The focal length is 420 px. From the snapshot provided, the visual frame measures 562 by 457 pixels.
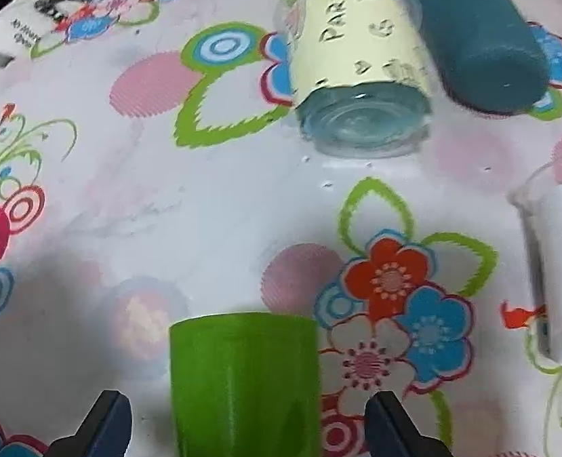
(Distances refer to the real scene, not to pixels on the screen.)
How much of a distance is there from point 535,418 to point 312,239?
0.13 m

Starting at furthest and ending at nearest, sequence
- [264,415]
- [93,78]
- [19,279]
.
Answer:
[93,78] > [19,279] > [264,415]

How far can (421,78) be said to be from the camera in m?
0.16

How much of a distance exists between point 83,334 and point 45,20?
17.54 inches

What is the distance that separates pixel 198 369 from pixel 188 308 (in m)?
0.06

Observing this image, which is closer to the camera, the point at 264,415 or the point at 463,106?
the point at 264,415

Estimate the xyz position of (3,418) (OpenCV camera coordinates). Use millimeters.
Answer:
(-130, 85, 149)

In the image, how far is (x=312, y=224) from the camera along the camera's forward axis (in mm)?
188

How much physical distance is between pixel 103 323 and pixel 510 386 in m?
0.18

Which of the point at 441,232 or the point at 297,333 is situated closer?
the point at 297,333

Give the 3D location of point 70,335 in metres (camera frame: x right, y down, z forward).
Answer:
(-0.096, 0.046, 0.168)

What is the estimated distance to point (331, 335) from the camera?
16.5 centimetres

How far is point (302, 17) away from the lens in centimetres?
17.8

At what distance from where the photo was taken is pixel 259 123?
0.22 metres

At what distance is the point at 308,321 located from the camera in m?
0.13

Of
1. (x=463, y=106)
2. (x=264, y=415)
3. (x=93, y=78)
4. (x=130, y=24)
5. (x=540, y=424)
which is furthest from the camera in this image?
(x=130, y=24)

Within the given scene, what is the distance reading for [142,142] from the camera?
21.7cm

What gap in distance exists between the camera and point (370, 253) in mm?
181

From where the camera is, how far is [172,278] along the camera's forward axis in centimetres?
17.9

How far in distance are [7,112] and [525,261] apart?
330 millimetres

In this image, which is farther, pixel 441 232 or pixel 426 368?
pixel 441 232

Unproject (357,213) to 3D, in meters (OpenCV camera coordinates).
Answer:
(0.035, -0.007, 0.191)
